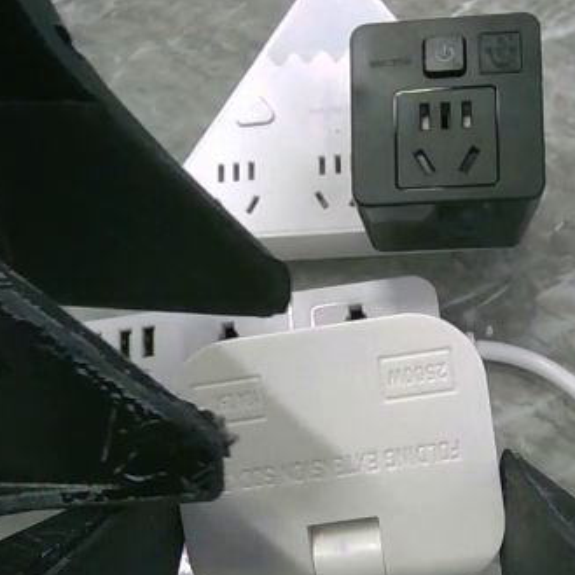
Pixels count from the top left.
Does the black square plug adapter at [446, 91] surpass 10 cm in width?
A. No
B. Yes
A.
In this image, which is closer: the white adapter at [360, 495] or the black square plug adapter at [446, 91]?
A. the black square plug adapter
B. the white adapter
B.
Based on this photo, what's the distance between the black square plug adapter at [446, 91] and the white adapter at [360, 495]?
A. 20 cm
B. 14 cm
B.
